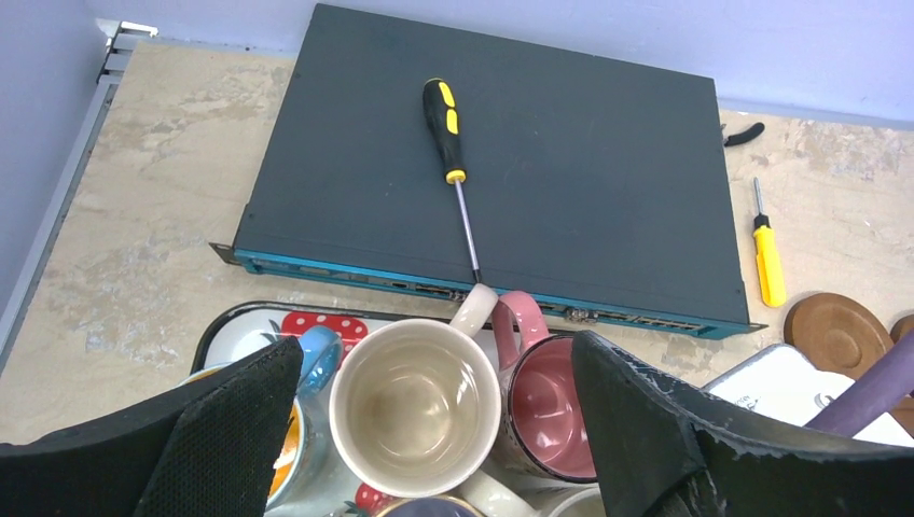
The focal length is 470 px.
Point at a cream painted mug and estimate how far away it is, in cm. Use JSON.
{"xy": [414, 392], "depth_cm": 37.3}
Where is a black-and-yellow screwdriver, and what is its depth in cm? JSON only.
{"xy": [439, 107], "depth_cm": 41.5}
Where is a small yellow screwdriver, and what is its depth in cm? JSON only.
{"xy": [766, 250], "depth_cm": 47.0}
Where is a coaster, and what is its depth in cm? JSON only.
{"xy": [832, 329], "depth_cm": 45.4}
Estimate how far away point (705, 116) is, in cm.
48.9
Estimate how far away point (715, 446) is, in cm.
6.8
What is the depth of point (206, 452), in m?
0.090
